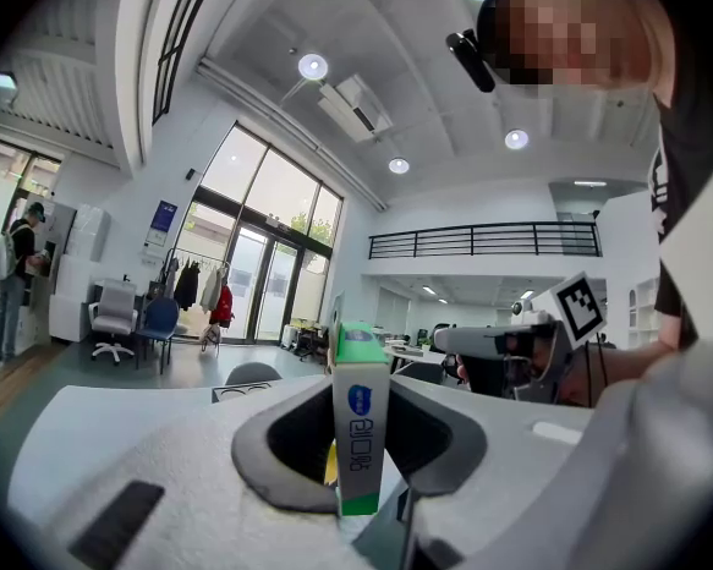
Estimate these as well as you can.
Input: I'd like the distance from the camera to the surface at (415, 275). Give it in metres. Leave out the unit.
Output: 5.082
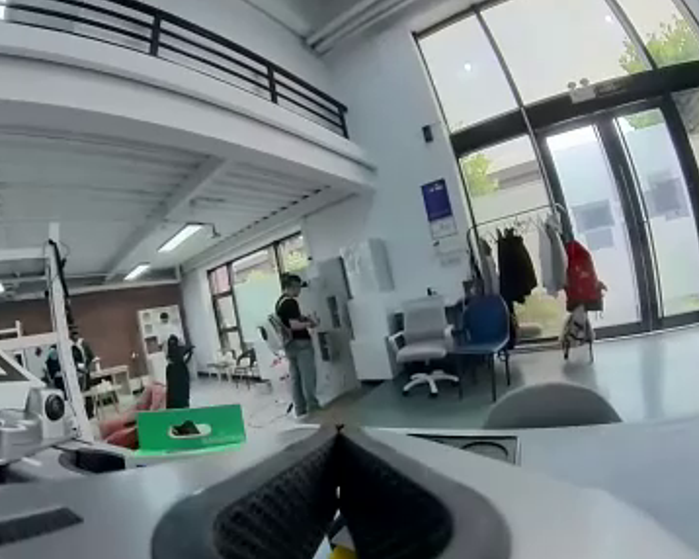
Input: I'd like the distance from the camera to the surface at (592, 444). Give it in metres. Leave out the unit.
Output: 0.426
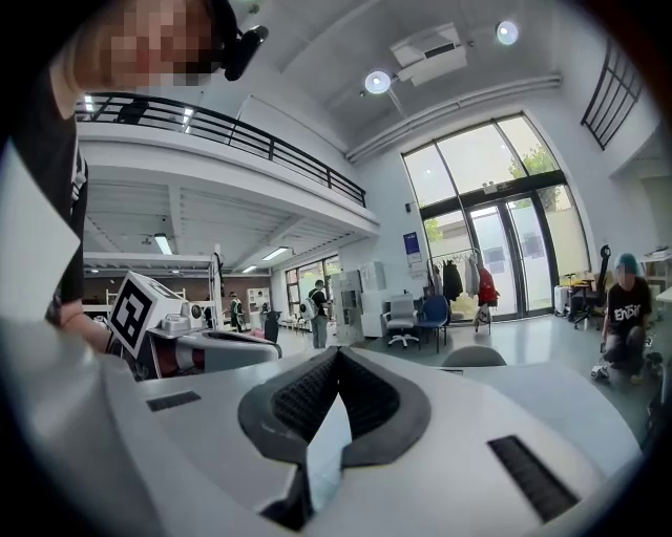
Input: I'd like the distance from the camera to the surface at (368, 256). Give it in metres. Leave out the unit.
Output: 4.026
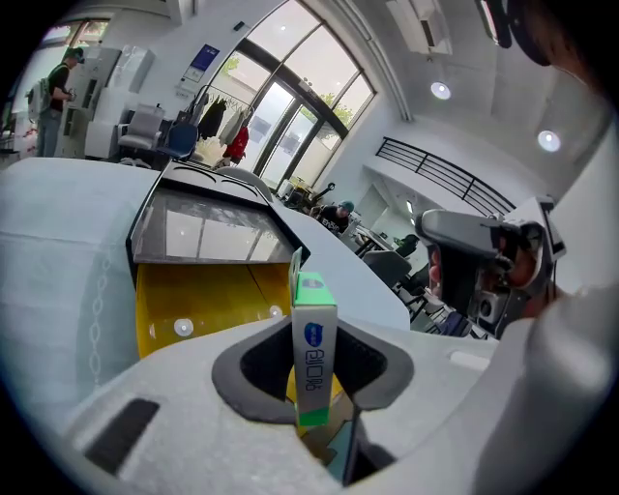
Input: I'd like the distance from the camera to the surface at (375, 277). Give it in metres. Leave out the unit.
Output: 0.567
